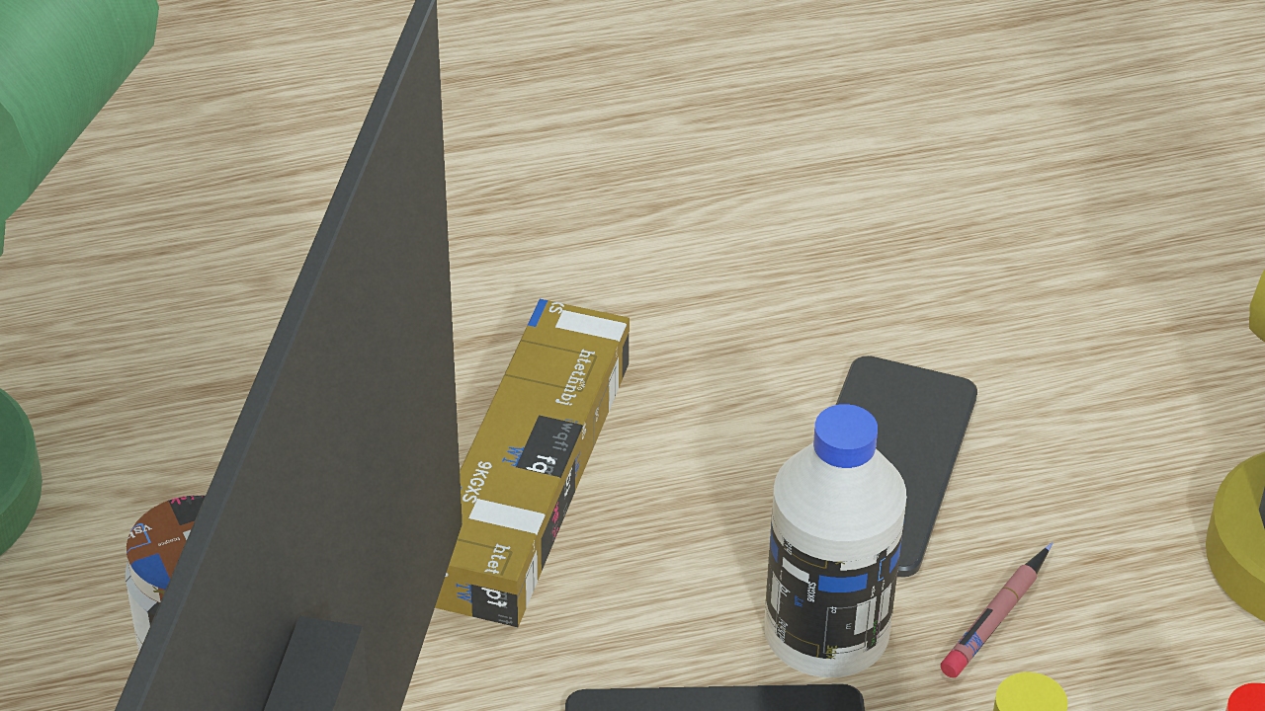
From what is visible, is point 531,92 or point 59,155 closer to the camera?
point 59,155

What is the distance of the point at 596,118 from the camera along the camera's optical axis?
1.692 m

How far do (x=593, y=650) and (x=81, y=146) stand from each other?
1.660 ft

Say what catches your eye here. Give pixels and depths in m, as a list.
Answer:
- box [532,457]: 1.433 m
- bottle [834,548]: 1.309 m

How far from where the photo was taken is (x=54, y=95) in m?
1.156

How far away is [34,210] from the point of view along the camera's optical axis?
5.329 ft

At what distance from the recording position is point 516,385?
147.1 centimetres

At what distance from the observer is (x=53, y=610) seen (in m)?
1.404

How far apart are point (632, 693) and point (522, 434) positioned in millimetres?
165

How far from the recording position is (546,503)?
141.0 centimetres

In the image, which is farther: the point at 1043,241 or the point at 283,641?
the point at 1043,241

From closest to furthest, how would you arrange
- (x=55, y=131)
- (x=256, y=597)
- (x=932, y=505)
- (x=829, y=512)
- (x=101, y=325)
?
(x=256, y=597) < (x=55, y=131) < (x=829, y=512) < (x=932, y=505) < (x=101, y=325)

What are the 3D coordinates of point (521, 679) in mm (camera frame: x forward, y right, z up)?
(1375, -56, -164)

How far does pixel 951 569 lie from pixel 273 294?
1.408 ft

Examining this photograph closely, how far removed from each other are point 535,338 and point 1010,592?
0.973ft

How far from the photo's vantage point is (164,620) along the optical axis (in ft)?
2.899

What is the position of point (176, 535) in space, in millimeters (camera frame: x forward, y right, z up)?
(1245, -209, -83)

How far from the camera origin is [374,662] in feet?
3.921
